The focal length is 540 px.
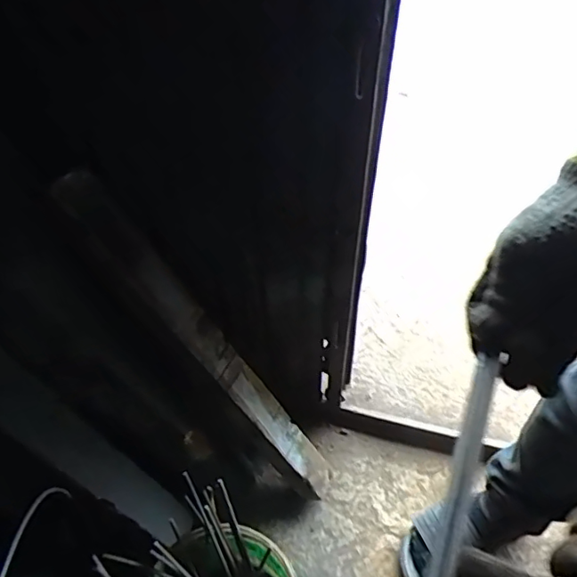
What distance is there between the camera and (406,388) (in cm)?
100.8

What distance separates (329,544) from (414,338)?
1.406ft

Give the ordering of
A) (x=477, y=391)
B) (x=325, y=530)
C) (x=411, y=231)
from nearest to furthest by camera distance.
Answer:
(x=477, y=391), (x=325, y=530), (x=411, y=231)

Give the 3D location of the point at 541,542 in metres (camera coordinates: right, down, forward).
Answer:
(0.384, 0.386, 0.820)

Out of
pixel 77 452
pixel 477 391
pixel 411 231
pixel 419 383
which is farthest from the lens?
pixel 411 231

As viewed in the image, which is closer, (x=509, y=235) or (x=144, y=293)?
(x=509, y=235)

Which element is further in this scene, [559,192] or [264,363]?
[264,363]

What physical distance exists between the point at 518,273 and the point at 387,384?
2.326 feet

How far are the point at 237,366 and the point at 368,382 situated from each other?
14.25 inches

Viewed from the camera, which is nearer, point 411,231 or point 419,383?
point 419,383

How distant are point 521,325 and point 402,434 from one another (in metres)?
0.642

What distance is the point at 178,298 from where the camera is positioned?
0.689 metres

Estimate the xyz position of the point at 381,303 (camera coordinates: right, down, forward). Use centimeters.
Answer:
(19.8, 3.1, 115.0)

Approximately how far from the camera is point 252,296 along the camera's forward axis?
0.733 meters

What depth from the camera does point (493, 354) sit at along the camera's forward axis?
0.334m

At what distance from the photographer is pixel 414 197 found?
1.095 metres

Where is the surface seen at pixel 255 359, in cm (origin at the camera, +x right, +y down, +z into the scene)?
(-5.2, 11.3, 86.0)

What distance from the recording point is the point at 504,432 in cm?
94.9

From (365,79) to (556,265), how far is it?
21.5 cm

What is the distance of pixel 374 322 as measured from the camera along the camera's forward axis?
1.156 metres

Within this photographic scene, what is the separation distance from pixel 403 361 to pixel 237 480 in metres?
0.389

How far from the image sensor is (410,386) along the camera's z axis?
101.1 centimetres

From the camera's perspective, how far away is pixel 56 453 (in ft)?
2.062
